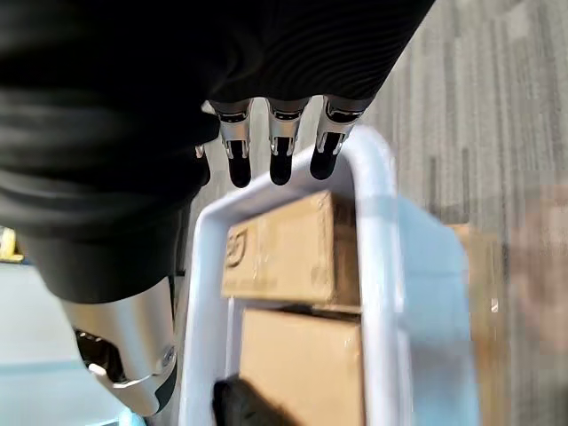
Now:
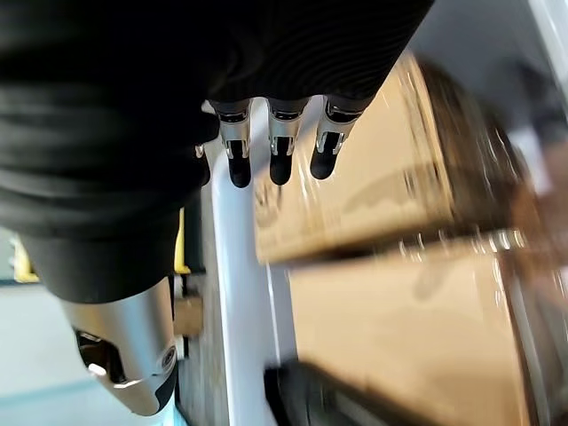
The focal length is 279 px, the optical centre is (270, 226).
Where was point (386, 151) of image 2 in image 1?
[307, 248]
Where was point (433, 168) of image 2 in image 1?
[328, 273]
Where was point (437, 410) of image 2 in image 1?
out of view
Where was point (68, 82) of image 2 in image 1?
on the gripper
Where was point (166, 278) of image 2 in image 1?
on the gripper
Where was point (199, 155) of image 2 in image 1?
on the gripper
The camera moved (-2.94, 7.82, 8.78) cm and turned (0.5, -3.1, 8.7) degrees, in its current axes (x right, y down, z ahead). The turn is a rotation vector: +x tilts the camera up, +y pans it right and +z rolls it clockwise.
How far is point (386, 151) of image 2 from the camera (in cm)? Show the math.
In image 1: (307, 248)
Lens distortion: small
With the camera's turn undone = (307, 248) rotated by (-0.5, 3.1, -8.7) degrees = (326, 244)
Shift in y = 244 - 151 = 93 px
Pixels from centre = 244 - 226 = 18 px
Depth = (focal length * move down - pixels from centre * move ahead) / shift = (279 * 7.82 - 18 * 8.78) / 93 = (2181.78 - 158.04) / 93 = 2023.74 / 93 = 21.8 cm
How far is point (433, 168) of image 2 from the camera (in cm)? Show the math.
In image 1: (328, 273)
Lens distortion: small
With the camera's turn undone = (328, 273) rotated by (-0.5, 3.1, -8.7) degrees = (351, 266)
Shift in y = 266 - 168 = 98 px
Pixels from centre = 266 - 226 = 40 px
Depth = (focal length * move down - pixels from centre * move ahead) / shift = (279 * 7.82 - 40 * 8.78) / 98 = (2181.78 - 351.2) / 98 = 1830.58 / 98 = 18.7 cm
